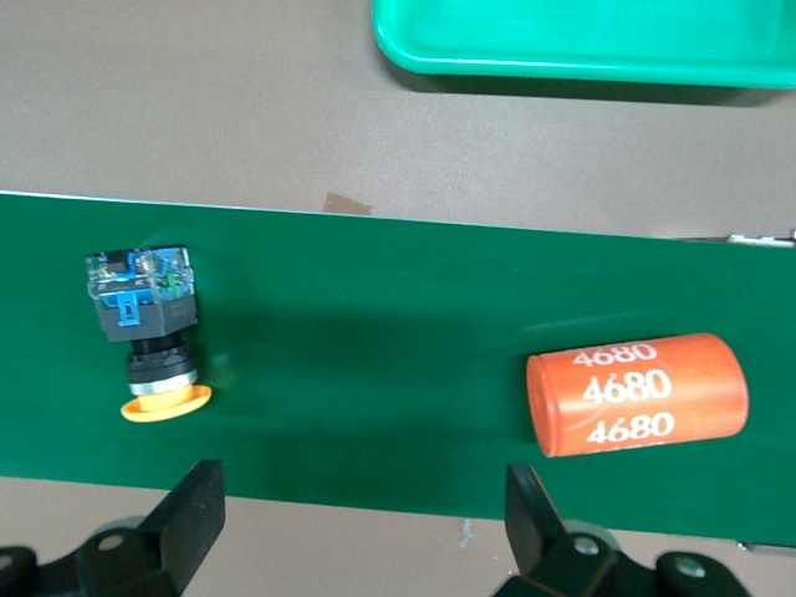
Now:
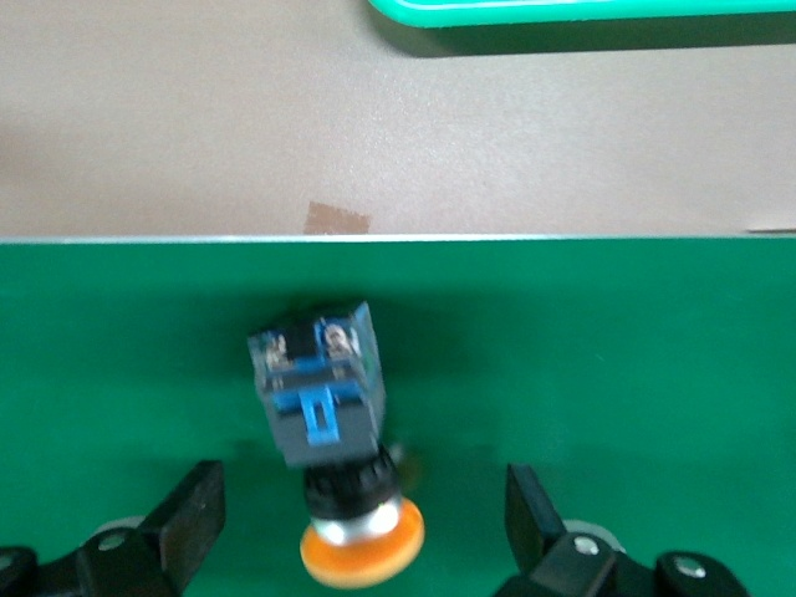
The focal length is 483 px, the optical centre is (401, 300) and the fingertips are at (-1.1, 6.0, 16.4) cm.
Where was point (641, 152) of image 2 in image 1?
[576, 174]
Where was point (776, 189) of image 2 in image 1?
[674, 210]
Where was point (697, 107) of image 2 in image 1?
[619, 145]
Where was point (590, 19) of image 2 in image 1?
[538, 77]
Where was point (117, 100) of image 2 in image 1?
[189, 105]
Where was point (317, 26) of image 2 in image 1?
[343, 63]
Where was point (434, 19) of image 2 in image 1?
[428, 68]
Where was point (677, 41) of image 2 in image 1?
[607, 96]
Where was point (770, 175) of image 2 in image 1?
[670, 199]
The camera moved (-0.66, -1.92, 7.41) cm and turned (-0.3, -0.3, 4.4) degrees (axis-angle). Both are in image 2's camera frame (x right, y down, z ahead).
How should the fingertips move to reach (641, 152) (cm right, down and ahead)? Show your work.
Match in image 1: (576, 174)
Lens distortion: small
With the camera's turn undone = (576, 174) rotated by (0.3, 0.3, -4.4) degrees = (569, 158)
Parallax in x = 569 - 641 = -72 px
Pixels from centre = 569 - 401 = 168 px
Depth = (focal length * move right - pixels from centre * move ahead) / parallax = (483 * (-0.66) - 168 * 7.41) / (-72) = (-318.78 - 1244.88) / (-72) = -1563.66 / (-72) = 21.7 cm
Right of the camera = (x - centre x) * depth / focal length = (641 - 401) * 21.7 / 483 = 10.8 cm
Down from the camera = (y - centre y) * depth / focal length = (152 - 300) * 21.7 / 483 = -6.6 cm
From the fingertips = (right, down, depth) - fingertips = (10.8, -6.6, 21.7) - (-1.1, 6.0, 16.4) = (11.9, -12.6, 5.3) cm
Between the fingers? no
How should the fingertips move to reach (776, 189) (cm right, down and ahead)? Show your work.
Match in image 1: (674, 210)
Lens distortion: small
With the camera's turn undone = (674, 210) rotated by (0.3, 0.3, -4.4) degrees = (670, 186)
Parallax in x = 670 - 776 = -106 px
Pixels from centre = 670 - 401 = 269 px
Depth = (focal length * move right - pixels from centre * move ahead) / parallax = (483 * (-0.66) - 269 * 7.41) / (-106) = (-318.78 - 1993.29) / (-106) = -2312.07 / (-106) = 21.8 cm
Right of the camera ~ 17.2 cm
Down from the camera ~ -5.1 cm
From the fingertips = (right, down, depth) - fingertips = (17.2, -5.1, 21.8) - (-1.1, 6.0, 16.4) = (18.3, -11.1, 5.4) cm
Between the fingers? no
